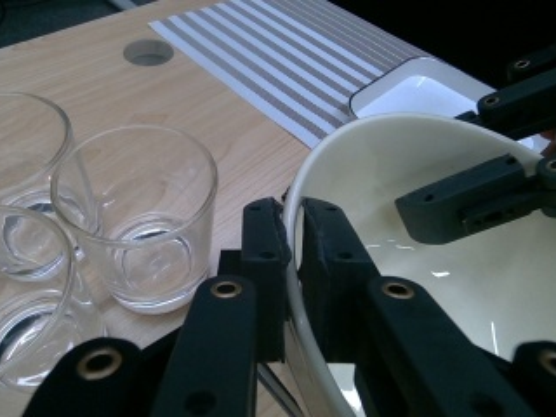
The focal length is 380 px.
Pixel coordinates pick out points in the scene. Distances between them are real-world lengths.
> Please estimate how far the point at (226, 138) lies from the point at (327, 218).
0.234 metres
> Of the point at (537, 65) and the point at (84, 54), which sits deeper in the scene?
the point at (84, 54)
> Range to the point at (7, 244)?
0.183 metres
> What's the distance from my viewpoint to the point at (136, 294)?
0.191 metres
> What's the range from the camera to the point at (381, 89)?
0.370 metres
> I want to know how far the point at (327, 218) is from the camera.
0.092 metres
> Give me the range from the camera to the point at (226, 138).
0.311 metres
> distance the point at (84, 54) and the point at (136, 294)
0.278 metres
